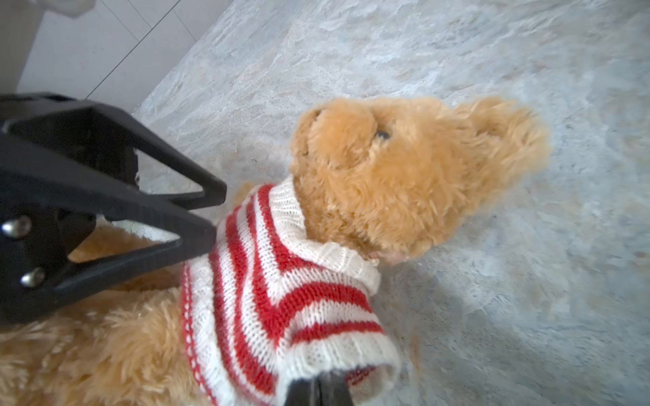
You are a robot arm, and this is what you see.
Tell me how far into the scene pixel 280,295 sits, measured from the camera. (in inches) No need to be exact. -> 4 inches
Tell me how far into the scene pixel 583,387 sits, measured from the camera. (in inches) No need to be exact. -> 5 inches
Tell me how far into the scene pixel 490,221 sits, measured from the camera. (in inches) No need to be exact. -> 7 inches
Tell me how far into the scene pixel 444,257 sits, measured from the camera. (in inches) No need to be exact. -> 7 inches
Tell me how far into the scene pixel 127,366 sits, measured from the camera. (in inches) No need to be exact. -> 4 inches
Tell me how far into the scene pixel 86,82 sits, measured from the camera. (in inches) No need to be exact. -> 18 inches
